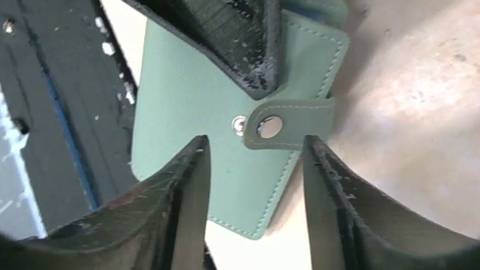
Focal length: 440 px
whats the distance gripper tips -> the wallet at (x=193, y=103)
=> ~5.0 centimetres
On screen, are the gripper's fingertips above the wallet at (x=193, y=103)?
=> no
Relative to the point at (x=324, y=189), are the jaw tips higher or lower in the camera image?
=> higher
